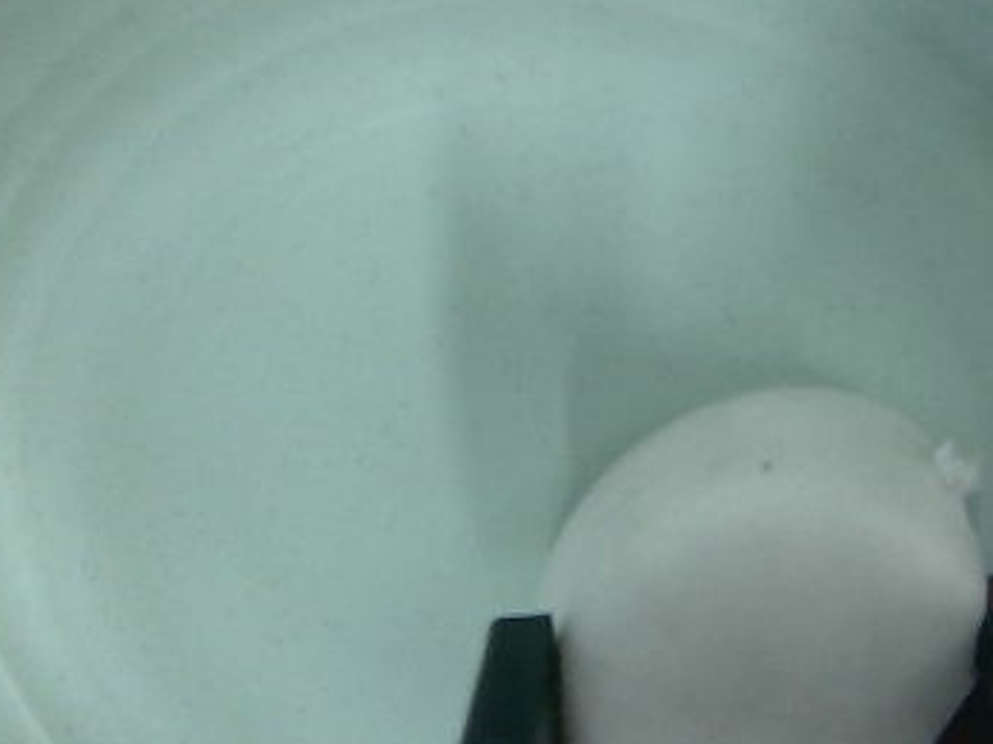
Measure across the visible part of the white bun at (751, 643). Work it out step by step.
True span ≈ 4.6 cm
Opposite edges: (562, 643), (974, 643)
Apparent span = 974 - 562 = 412 px
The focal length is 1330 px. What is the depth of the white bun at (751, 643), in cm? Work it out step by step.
Depth = focal length × true span / apparent span = 1330 × 4.6 / 412 = 14.8 cm
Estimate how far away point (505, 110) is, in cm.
16.1
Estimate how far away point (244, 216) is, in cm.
16.6
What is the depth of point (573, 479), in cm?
17.8
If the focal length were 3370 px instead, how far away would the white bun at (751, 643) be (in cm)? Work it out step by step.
Depth = focal length × true span / apparent span = 3370 × 4.6 / 412 = 37.6 cm
